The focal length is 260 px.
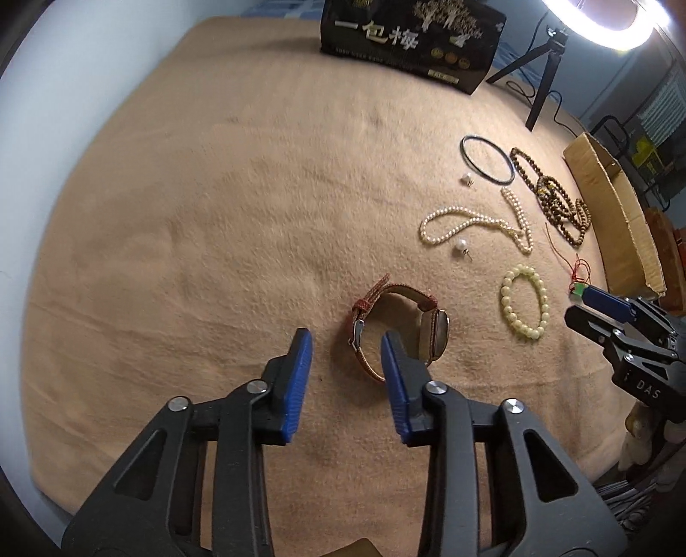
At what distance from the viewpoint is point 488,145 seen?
24.6 cm

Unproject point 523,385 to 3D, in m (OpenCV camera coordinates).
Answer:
(0.138, 0.089, 0.155)

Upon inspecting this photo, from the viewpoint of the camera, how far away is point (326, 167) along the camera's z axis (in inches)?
7.56

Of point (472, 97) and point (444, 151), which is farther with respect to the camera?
point (472, 97)

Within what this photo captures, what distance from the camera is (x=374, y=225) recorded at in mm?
180

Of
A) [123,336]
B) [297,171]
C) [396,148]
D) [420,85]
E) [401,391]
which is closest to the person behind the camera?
[401,391]

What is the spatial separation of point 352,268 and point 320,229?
3.4 centimetres

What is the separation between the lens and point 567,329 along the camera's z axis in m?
0.178

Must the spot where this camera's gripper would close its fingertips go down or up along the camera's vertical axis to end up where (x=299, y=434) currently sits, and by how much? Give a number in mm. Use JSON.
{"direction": "down", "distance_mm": 58}

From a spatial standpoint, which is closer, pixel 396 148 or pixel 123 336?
pixel 123 336

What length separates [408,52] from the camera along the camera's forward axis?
10.00 inches

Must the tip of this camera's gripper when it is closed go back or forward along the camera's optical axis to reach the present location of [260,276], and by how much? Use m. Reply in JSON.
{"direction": "forward", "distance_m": 0.025}

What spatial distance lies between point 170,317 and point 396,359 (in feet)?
0.442

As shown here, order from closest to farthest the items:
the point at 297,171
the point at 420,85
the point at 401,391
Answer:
the point at 401,391, the point at 297,171, the point at 420,85

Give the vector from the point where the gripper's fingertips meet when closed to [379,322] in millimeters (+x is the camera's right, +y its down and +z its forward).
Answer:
(22, -3, 27)

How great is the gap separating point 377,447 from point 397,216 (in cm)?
15.6

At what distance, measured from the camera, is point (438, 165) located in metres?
0.214

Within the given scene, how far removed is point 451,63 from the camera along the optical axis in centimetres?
25.4

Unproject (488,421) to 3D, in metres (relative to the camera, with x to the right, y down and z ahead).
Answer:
(0.045, 0.047, 0.064)

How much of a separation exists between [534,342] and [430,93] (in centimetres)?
30.5

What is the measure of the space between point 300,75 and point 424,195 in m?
0.204

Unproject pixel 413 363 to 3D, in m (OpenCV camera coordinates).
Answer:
(0.025, 0.034, 0.091)

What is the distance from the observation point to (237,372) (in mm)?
134

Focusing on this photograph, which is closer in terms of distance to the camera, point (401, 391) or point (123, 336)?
point (401, 391)

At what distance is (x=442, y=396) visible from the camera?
7.1 centimetres

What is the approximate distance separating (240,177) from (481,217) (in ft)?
0.643

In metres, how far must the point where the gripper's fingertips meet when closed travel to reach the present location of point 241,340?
0.060
